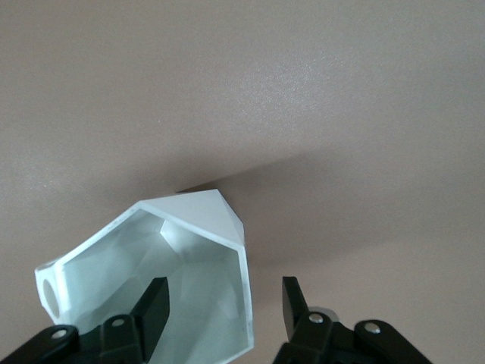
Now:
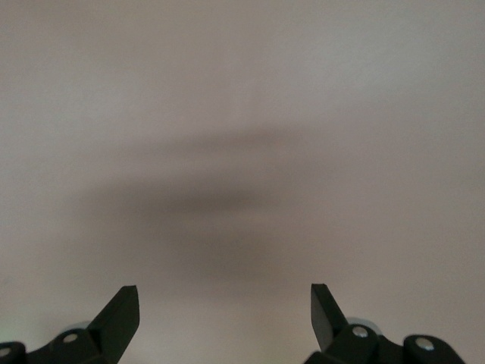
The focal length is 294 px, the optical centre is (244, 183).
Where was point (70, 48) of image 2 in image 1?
out of view
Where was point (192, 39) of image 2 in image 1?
out of view
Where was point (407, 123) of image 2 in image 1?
[297, 173]
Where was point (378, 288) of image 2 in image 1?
out of view
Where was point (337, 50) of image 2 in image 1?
[122, 57]
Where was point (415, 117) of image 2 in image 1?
[309, 160]
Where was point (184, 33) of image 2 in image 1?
out of view
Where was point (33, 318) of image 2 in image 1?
out of view
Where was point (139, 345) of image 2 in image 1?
out of view
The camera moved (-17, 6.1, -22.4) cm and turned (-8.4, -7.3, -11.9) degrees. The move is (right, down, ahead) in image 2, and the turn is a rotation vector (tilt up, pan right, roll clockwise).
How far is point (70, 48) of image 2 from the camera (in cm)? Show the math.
Match in image 1: out of view, so can't triangulate
Depth ≈ 49.6 cm
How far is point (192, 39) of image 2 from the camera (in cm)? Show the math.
Match in image 1: out of view, so can't triangulate
Depth ≈ 45.2 cm
